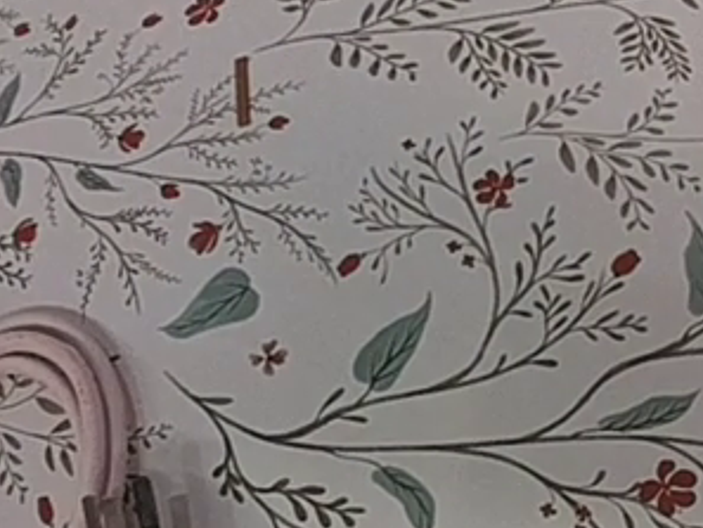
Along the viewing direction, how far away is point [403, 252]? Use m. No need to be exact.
Roughly 0.25m.

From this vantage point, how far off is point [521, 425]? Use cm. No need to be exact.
Roughly 22cm.

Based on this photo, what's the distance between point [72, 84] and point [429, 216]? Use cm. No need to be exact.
Roughly 16cm.

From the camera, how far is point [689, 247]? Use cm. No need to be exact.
Roughly 23cm.

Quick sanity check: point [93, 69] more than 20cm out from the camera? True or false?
True.

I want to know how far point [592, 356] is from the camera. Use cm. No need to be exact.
Roughly 22cm.

